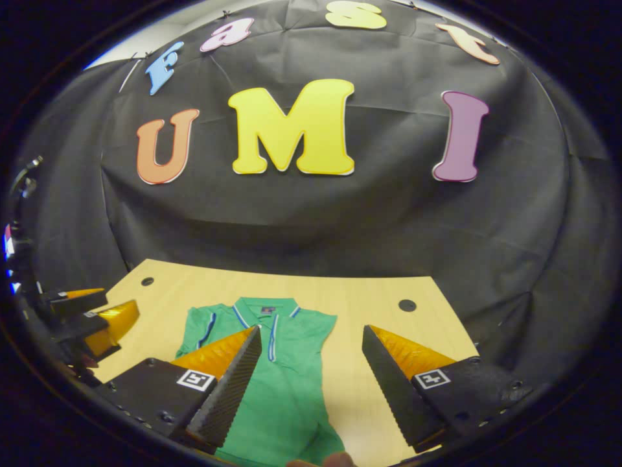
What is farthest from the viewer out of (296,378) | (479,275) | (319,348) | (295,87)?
(479,275)

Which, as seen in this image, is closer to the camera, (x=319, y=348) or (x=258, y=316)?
(x=319, y=348)

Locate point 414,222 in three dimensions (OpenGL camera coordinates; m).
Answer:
(0.301, 0.039, -0.546)

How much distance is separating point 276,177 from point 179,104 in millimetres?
504

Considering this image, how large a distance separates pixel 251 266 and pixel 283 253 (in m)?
0.14

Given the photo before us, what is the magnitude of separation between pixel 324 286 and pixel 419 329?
0.31 metres

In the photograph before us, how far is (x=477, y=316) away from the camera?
49.7cm

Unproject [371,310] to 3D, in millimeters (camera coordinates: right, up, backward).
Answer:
(161, -230, -497)

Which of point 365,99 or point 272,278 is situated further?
point 272,278

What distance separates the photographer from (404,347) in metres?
0.10

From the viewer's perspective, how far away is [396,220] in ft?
1.82

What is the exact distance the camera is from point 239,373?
8.7 centimetres

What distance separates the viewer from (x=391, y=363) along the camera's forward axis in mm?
84

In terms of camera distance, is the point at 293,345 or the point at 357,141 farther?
the point at 357,141

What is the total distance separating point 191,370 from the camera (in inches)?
2.56

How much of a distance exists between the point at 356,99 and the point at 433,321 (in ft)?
2.22

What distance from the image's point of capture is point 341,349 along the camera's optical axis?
1.243 feet

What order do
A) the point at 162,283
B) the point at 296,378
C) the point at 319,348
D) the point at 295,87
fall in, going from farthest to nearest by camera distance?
the point at 162,283
the point at 295,87
the point at 319,348
the point at 296,378

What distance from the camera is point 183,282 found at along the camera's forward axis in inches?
22.55

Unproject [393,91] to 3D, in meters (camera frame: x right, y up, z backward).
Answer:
(0.212, 0.419, -0.378)

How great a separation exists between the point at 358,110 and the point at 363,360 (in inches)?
25.66

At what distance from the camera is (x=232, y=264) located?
72.5 centimetres

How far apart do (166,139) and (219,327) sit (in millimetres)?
704
